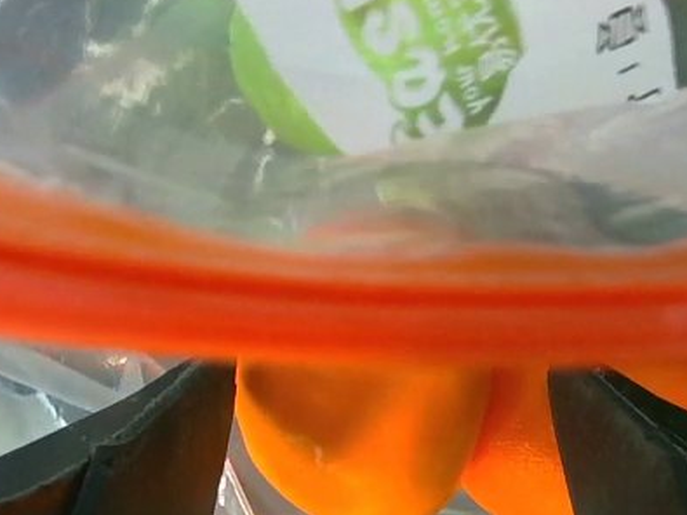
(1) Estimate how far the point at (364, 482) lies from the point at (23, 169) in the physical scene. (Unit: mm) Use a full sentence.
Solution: The actual distance between the point at (23, 169) and the point at (364, 482) is close to 357 millimetres.
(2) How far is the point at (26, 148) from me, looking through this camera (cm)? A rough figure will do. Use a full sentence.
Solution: The estimated depth of the point at (26, 148) from the camera is 42 centimetres.
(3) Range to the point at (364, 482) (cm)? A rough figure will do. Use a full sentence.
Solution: The camera is separated from the point at (364, 482) by 14 centimetres.
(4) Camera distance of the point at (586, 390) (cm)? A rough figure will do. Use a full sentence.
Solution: From the viewpoint of this photo, the point at (586, 390) is 12 centimetres away.
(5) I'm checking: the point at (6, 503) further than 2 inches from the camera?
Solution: Yes
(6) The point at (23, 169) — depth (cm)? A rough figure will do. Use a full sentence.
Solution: The distance from the camera to the point at (23, 169) is 42 centimetres.
